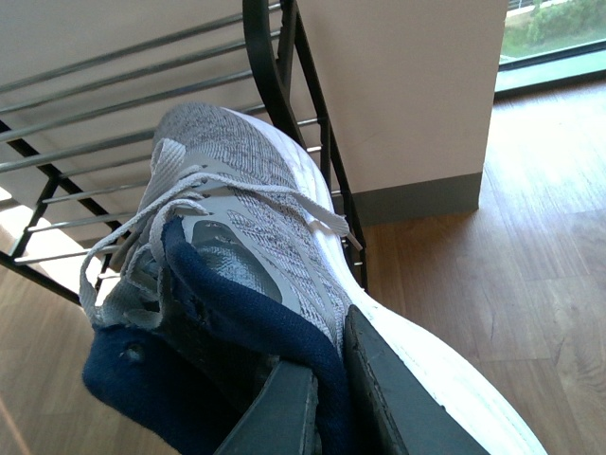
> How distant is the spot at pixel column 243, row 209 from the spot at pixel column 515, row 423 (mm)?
103 mm
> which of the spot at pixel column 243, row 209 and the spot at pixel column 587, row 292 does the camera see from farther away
The spot at pixel column 587, row 292
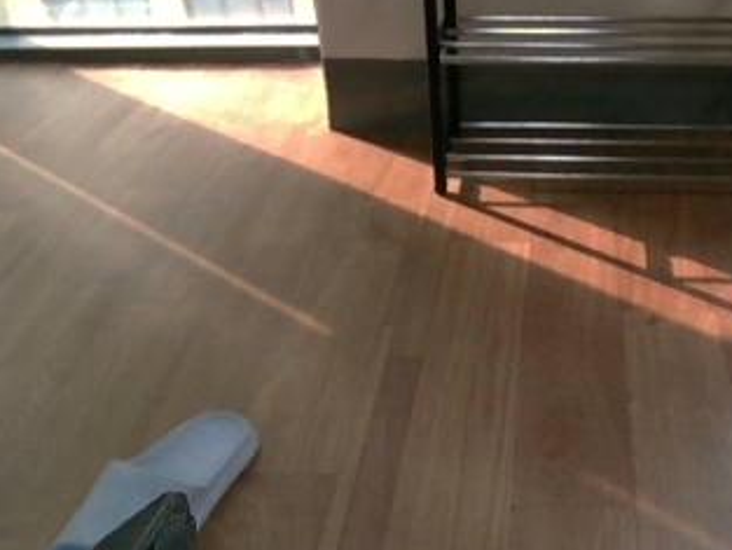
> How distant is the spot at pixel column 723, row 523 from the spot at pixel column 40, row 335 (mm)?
753 mm
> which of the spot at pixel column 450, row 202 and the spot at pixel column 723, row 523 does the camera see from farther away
The spot at pixel column 450, row 202
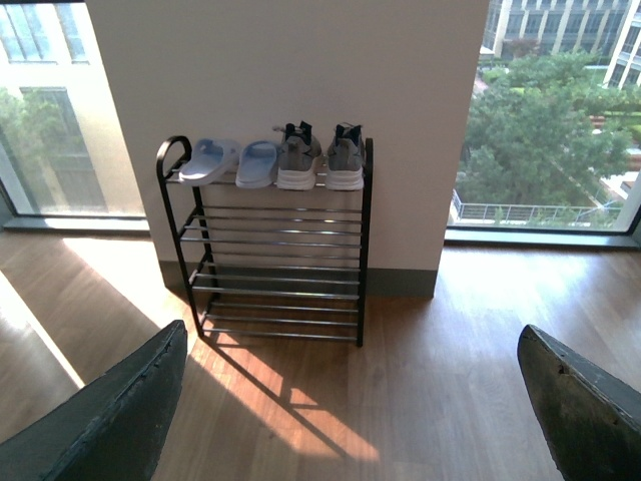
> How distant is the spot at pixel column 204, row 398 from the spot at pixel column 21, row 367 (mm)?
550 mm
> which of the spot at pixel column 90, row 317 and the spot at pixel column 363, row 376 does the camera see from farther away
The spot at pixel column 90, row 317
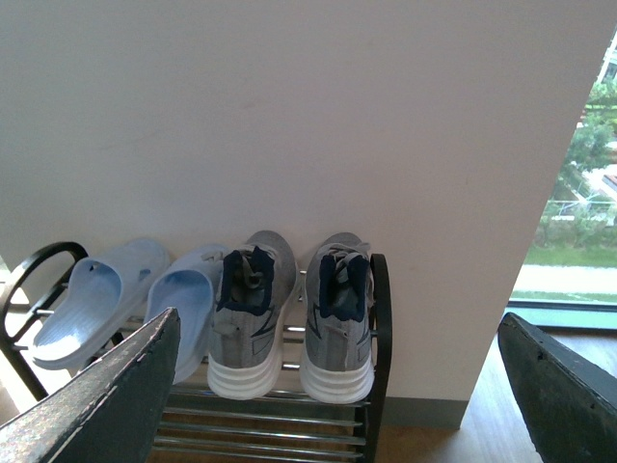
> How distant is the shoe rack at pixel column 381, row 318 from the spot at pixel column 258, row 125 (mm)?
305 mm
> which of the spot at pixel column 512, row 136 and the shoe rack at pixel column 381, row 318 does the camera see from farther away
The spot at pixel column 512, row 136
